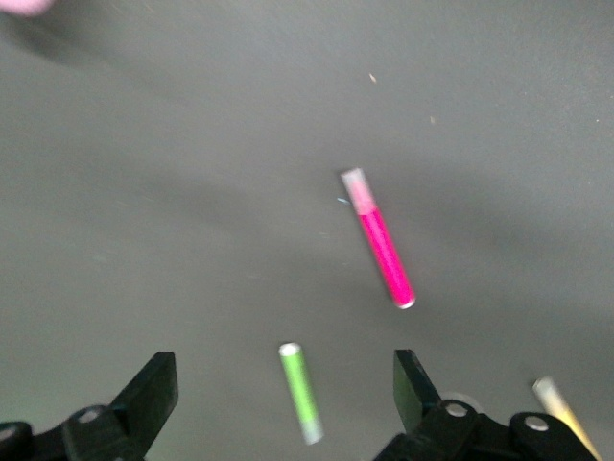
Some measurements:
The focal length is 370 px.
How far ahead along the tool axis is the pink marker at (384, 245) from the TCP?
155 mm.
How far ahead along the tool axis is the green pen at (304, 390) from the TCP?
214 mm.
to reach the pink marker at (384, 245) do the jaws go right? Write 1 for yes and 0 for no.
1
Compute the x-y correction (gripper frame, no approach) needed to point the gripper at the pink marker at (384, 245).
Right: 73 mm, then up: 40 mm.
